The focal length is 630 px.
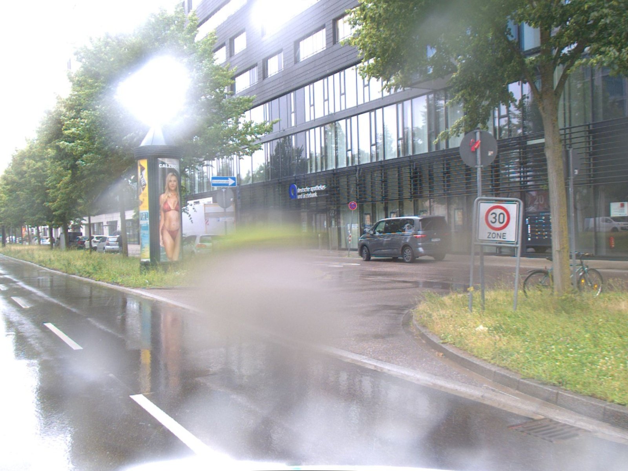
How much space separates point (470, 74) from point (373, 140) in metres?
27.2

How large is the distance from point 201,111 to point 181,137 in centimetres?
465

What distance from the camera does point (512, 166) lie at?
29.6 m

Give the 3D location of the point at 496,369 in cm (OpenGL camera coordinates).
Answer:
(190, -133, -664)

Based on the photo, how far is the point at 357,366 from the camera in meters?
7.46

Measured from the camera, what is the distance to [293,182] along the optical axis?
1862 inches

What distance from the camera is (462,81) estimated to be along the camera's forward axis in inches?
437

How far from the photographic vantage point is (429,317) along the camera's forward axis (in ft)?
31.4

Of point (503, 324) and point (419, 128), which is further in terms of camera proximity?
point (419, 128)

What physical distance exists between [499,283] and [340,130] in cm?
2985

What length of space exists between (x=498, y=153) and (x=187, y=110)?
1482 centimetres

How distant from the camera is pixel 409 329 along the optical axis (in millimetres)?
10009

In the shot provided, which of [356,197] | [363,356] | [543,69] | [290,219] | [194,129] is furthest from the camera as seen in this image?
[290,219]

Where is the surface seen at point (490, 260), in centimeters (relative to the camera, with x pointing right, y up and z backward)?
(716, -99, -2590)

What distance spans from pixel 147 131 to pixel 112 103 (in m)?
1.82

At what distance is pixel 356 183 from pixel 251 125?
831cm

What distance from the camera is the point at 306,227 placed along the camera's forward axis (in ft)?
169

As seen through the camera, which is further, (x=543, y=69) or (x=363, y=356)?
(x=543, y=69)

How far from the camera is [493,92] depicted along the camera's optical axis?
12.3 metres

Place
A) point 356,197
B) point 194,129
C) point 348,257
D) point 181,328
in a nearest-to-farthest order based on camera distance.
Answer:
point 181,328, point 194,129, point 348,257, point 356,197

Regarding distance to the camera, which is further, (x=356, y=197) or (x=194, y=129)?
(x=356, y=197)

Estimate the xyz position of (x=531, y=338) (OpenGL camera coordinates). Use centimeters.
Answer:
(248, -113, -731)

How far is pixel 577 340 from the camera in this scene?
713 centimetres
